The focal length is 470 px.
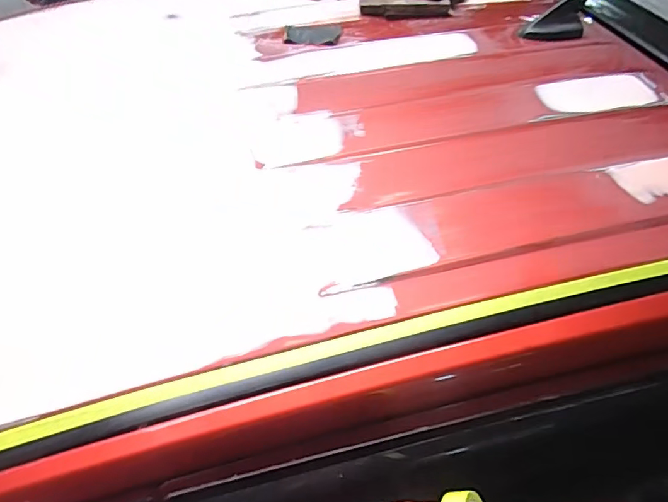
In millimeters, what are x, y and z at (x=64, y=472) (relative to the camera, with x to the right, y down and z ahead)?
(-255, 209, 445)

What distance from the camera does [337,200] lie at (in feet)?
2.043

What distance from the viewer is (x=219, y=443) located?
0.502 meters

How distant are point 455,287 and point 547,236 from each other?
0.136 m

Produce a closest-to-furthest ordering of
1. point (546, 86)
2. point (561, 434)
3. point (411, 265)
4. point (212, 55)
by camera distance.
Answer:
1. point (411, 265)
2. point (546, 86)
3. point (212, 55)
4. point (561, 434)

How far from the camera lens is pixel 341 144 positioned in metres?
0.698

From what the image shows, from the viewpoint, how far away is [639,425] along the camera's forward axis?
0.867m

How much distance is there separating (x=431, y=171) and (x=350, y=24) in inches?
18.41

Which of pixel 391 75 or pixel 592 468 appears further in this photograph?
pixel 592 468

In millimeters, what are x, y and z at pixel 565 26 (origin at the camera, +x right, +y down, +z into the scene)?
(452, -437, 918)

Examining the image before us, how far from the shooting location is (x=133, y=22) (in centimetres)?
99.6

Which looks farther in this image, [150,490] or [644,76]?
[644,76]

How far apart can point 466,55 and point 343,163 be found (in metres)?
0.391

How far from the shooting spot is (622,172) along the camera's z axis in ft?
2.149

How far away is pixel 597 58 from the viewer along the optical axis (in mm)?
889

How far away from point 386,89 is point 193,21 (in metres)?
0.475

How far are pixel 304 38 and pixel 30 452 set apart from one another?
2.619 feet

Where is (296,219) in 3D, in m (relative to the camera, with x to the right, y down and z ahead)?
(-0.048, -0.041, 0.608)

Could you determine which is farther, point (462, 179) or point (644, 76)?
point (644, 76)

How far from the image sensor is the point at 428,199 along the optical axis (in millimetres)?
609

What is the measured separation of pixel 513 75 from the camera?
2.724 ft

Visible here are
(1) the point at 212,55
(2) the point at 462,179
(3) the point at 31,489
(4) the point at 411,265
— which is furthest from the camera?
(1) the point at 212,55

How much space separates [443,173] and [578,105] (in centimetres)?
30.7
